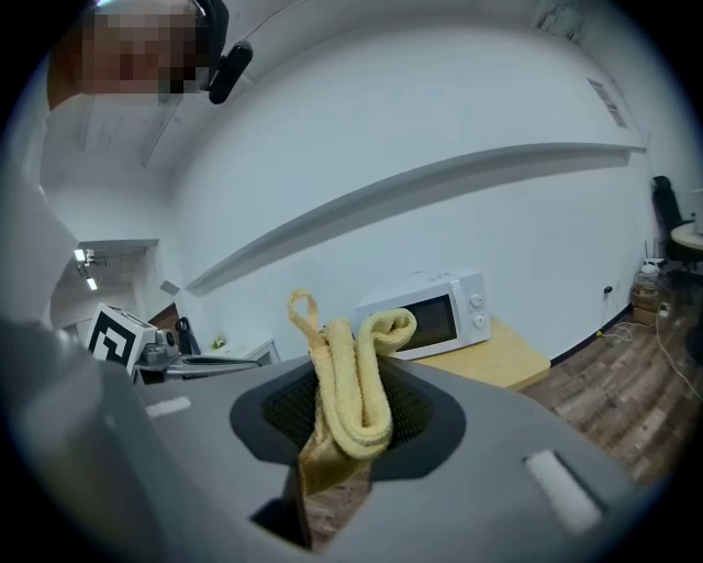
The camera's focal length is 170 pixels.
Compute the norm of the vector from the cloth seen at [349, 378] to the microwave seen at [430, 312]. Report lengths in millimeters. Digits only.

521

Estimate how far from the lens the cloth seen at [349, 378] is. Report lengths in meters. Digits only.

0.070

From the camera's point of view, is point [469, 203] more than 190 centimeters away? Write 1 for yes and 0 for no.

0

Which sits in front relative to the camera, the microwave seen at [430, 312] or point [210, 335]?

microwave seen at [430, 312]

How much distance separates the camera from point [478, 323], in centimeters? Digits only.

45.7

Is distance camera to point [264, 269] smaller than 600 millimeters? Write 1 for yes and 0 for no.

0

